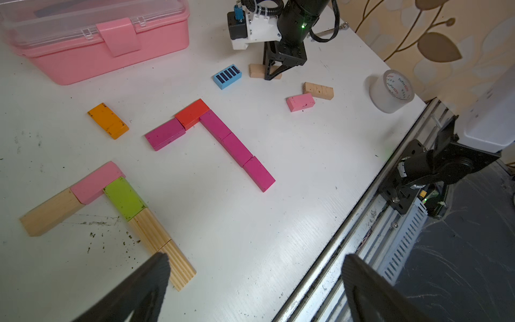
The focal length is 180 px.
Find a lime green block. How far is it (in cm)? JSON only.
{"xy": [120, 192], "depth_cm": 26.7}
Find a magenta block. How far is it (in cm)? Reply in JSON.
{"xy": [163, 135], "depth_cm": 30.9}
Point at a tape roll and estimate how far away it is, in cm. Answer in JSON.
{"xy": [394, 86], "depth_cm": 48.0}
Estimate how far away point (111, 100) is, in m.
0.321
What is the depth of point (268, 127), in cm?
37.6
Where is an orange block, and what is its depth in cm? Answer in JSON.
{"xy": [106, 119], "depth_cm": 29.5}
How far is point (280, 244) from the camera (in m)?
0.306
